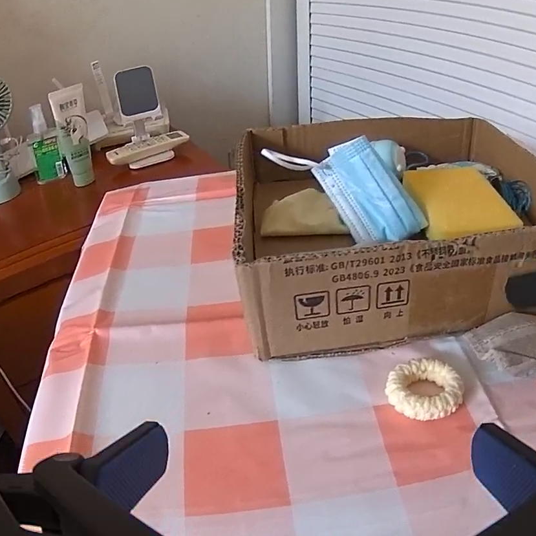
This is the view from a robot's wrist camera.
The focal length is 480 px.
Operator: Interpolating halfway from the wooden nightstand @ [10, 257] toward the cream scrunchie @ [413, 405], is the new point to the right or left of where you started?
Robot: right
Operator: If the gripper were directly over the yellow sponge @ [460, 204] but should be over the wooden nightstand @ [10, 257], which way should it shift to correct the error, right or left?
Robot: left
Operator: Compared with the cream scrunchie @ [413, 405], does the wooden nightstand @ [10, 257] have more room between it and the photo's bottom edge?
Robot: yes
